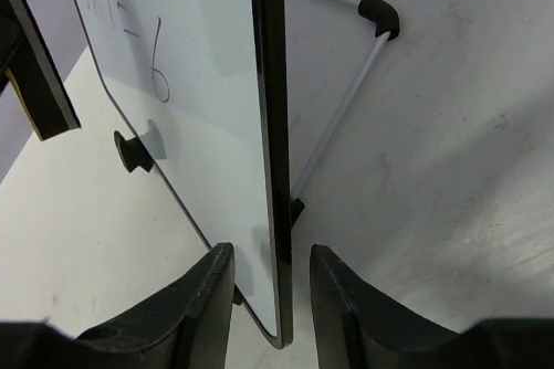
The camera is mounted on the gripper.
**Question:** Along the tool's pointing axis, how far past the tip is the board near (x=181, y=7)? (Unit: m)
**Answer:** 0.052 m

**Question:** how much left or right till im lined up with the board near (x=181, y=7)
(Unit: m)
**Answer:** left 0.026 m

